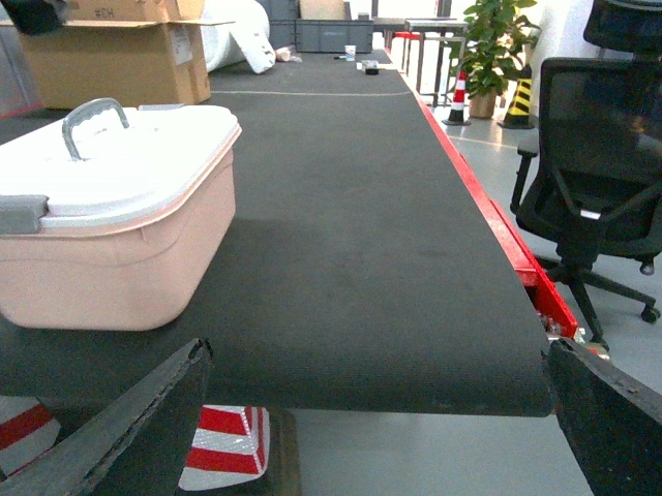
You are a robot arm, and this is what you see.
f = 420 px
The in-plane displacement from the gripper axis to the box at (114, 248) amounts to 200 mm to the left and 98 mm down.
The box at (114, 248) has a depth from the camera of 353 mm.
